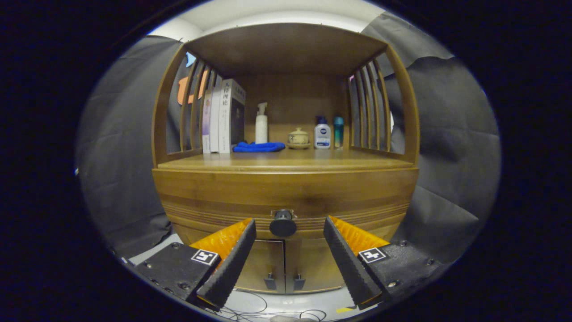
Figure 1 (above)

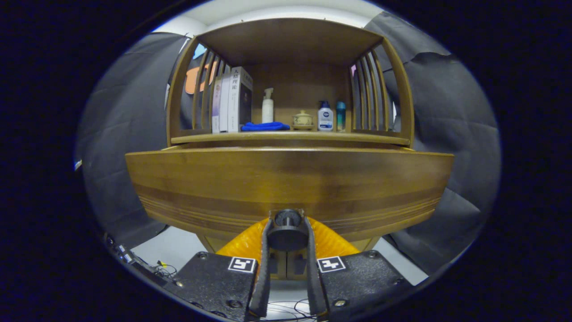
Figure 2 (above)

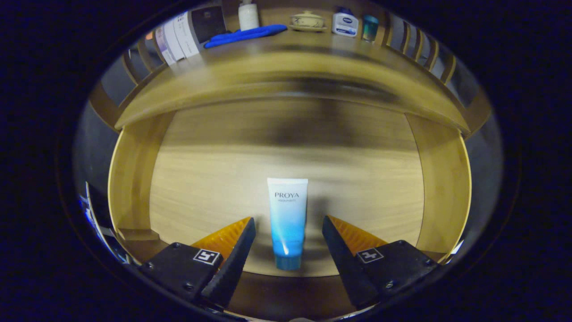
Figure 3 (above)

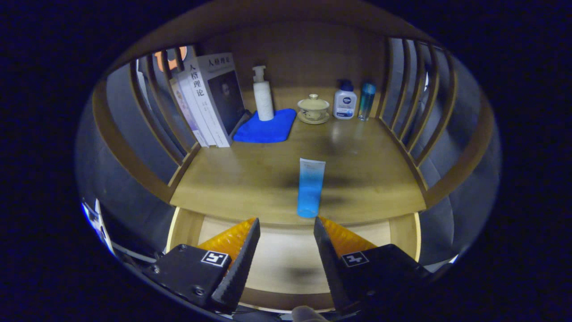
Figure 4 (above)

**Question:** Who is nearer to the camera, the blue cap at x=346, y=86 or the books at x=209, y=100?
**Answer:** The books.

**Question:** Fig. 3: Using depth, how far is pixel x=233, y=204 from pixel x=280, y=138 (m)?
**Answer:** 0.107 m.

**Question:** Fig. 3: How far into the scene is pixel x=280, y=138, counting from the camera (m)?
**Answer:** 0.177 m.

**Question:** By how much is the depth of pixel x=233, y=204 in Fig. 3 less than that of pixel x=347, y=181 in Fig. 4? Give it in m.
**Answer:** 0.086 m.

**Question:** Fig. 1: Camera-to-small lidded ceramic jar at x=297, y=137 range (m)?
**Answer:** 0.512 m.

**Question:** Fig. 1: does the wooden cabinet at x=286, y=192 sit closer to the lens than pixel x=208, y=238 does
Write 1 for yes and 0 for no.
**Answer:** 0

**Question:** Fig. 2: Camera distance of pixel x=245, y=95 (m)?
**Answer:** 0.468 m.

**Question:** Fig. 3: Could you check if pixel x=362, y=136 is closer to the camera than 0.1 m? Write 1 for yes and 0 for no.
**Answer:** 0

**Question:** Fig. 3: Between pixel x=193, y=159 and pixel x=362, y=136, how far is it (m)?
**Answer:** 0.238 m.

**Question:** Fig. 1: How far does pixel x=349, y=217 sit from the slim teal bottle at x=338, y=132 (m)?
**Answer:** 0.443 m.

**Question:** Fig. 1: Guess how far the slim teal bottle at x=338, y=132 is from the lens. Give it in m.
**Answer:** 0.565 m.

